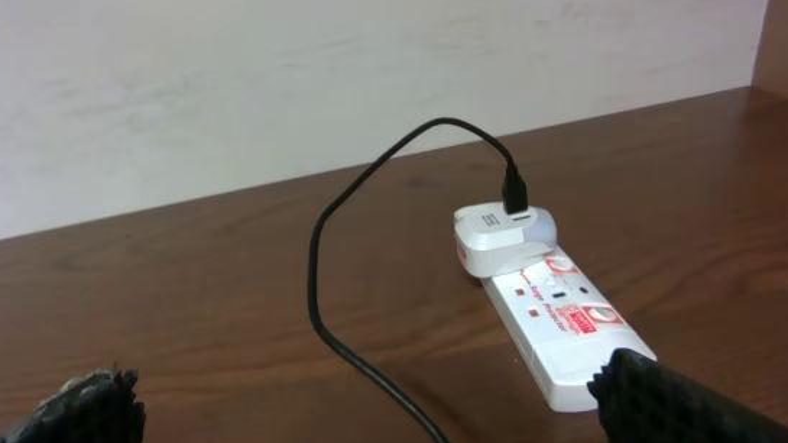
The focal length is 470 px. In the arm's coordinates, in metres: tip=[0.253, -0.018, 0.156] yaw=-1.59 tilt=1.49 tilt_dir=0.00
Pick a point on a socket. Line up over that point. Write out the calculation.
Socket: pixel (553, 314)
Going straight down, the gripper lands: below the picture
Error right in the picture ≈ 0.103 m
Error up in the picture ≈ 0.167 m
Picture right, in the arm's axes = (cos(yaw), sin(yaw)) = (cos(-1.59), sin(-1.59)) = (-0.019, -1.000)
Picture up, in the arm's axes = (-sin(yaw), cos(yaw)) = (1.000, -0.019)
Move = error right × picture right + error up × picture up = 0.103 × (-0.019, -1.000) + 0.167 × (1.000, -0.019) = (0.165, -0.106) m
Target = tip + move = (0.253, -0.018) + (0.165, -0.106) = (0.418, -0.124) m
Distance to move = √(0.165² + (-0.106)²) = 0.196 m
Lined up to begin with (within 0.02 m)? 0.196 ≥ 0.02, so no
